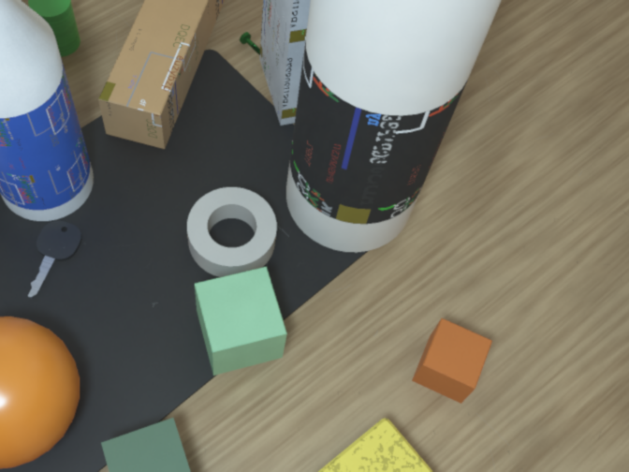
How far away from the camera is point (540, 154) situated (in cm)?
59.3

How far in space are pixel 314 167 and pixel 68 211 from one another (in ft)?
0.57

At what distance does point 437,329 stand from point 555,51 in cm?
27.8

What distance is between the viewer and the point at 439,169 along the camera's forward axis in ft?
1.90

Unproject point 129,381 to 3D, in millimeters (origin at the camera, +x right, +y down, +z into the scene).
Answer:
(-112, 88, 483)

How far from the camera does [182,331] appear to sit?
501 millimetres

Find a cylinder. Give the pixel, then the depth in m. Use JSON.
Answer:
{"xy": [59, 22], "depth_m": 0.562}

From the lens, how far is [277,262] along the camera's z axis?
1.736 ft

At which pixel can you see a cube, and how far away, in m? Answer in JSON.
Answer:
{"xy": [452, 361], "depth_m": 0.478}

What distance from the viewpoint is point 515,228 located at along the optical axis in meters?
0.56

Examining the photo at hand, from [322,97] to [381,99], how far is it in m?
0.04

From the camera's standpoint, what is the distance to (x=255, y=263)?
51.2 cm

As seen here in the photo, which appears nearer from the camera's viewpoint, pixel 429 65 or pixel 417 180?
pixel 429 65

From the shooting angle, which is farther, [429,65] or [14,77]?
[14,77]

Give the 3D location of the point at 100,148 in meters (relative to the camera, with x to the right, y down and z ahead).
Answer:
(-0.149, -0.061, 0.556)

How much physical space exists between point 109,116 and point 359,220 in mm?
187

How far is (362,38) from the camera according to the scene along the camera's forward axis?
14.17 inches

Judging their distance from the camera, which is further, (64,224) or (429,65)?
(64,224)

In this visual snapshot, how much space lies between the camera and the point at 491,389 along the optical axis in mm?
507
